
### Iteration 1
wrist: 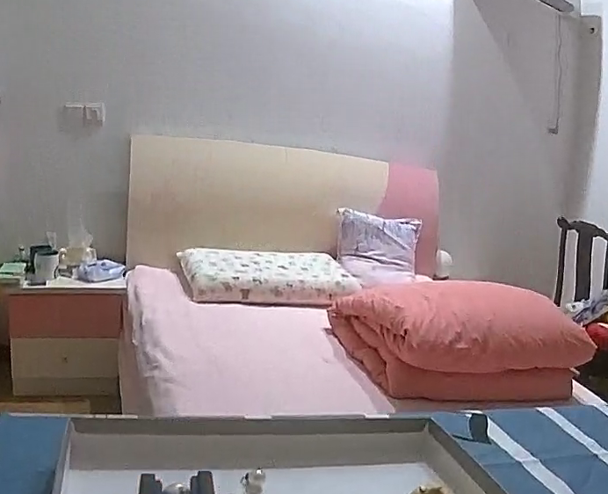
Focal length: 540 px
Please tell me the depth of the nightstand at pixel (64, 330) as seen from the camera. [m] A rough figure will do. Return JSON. {"answer_m": 1.8}

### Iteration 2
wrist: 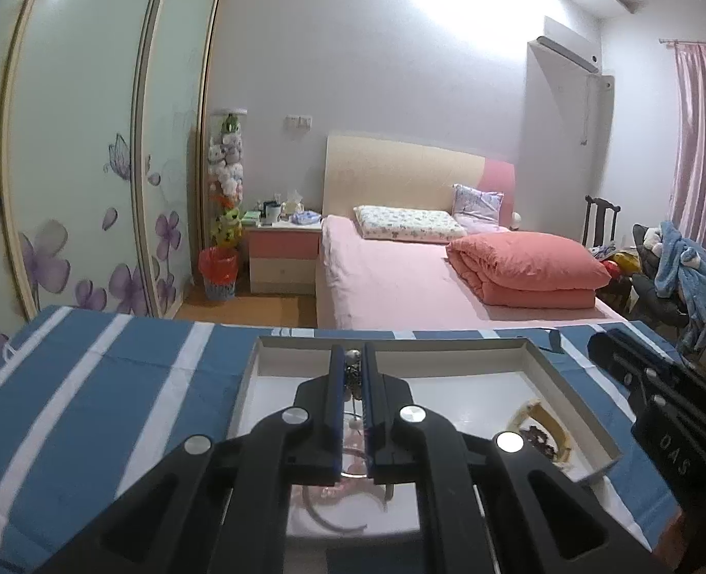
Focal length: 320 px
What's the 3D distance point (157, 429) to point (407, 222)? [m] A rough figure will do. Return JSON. {"answer_m": 1.8}
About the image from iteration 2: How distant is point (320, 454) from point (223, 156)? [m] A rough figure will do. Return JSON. {"answer_m": 2.0}
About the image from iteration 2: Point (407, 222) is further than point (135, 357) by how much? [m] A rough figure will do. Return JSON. {"answer_m": 1.5}
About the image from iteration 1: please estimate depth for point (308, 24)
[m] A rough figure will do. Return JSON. {"answer_m": 2.4}
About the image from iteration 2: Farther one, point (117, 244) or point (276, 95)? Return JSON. {"answer": "point (276, 95)"}
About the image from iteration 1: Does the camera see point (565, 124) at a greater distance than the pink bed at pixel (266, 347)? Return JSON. {"answer": true}
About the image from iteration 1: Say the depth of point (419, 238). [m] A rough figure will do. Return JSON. {"answer_m": 2.6}
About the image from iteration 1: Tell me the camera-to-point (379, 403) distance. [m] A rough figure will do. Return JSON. {"answer_m": 1.3}
